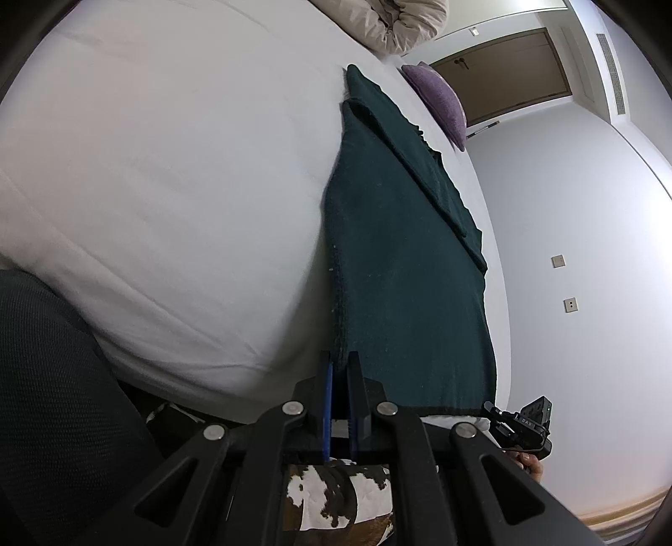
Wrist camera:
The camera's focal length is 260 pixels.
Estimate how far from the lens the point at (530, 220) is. approx. 1.529 m
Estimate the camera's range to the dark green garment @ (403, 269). approx. 0.258 m
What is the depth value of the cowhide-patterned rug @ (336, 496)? approx. 0.204 m
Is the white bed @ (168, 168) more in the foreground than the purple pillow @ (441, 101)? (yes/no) yes
